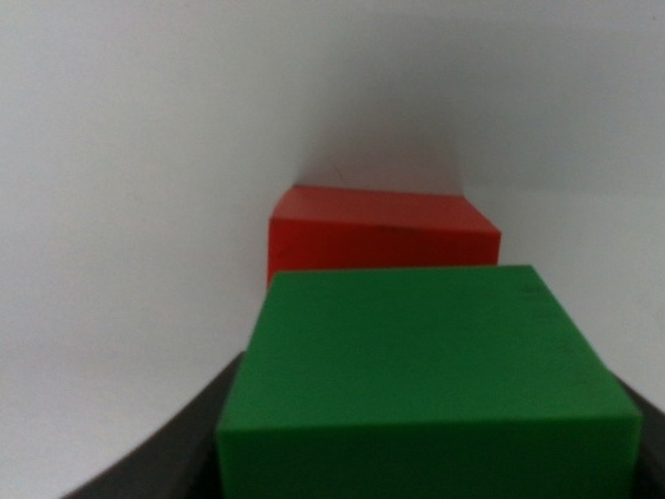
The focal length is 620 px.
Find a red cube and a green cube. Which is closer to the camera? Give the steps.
Red cube: at (385, 237), depth ≈ 13.7 cm
Green cube: at (427, 374), depth ≈ 9.0 cm
Depths: 9.0 < 13.7
Closer to the camera: green cube
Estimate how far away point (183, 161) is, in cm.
17.0
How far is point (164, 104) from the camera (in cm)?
16.7
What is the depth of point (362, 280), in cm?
12.0
